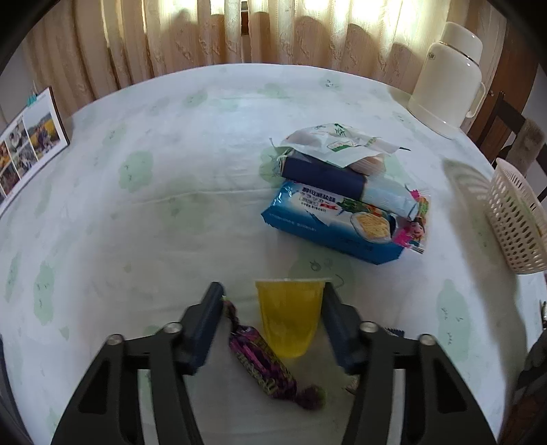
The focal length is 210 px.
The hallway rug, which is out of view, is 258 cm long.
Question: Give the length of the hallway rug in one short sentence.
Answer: The hallway rug is 258 cm long.

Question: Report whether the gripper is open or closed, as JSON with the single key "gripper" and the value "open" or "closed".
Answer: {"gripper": "open"}

Question: what depth is the yellow plastic jelly cup near [290, 316] at
(in cm) Leave out the unit.
Answer: 9.9

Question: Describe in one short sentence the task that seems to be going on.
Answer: The gripper seems to be picking up or placing a yellow item on a table with various snack packets.

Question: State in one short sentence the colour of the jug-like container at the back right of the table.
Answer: The jug-like container is white.

